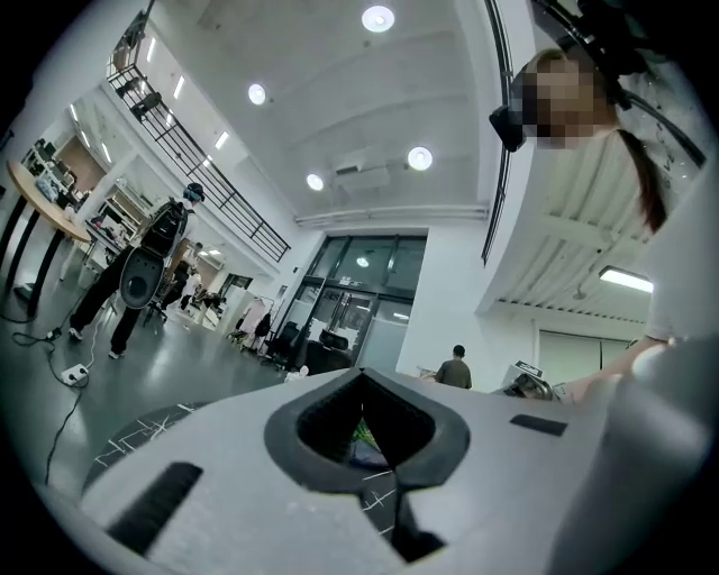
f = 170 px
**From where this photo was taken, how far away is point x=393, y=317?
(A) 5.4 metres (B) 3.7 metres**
(B) 3.7 metres

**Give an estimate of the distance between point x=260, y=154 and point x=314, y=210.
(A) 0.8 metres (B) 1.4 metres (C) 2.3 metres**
(C) 2.3 metres

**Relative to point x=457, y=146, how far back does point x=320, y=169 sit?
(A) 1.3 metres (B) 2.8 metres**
(A) 1.3 metres

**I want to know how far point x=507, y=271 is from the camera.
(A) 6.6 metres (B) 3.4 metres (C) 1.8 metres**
(C) 1.8 metres

